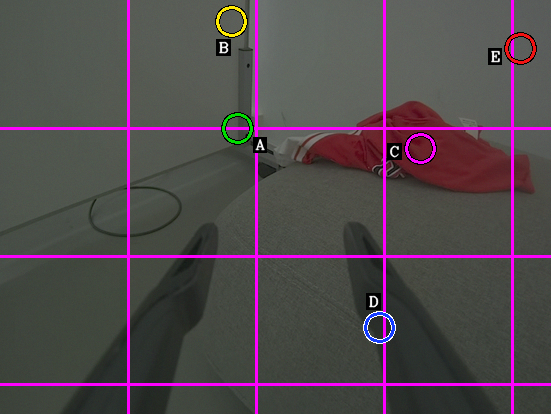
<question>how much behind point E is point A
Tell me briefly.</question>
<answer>0.427 metres, approximately.</answer>
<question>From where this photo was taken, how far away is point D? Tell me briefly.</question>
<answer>Approximately 0.080 metres.</answer>
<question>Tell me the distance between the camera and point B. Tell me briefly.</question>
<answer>Estimated at 0.852 metres.</answer>
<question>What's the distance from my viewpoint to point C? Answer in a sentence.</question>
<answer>Its depth is about 0.361 metres.</answer>
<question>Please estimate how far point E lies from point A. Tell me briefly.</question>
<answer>Roughly 0.735 metres in a straight line.</answer>
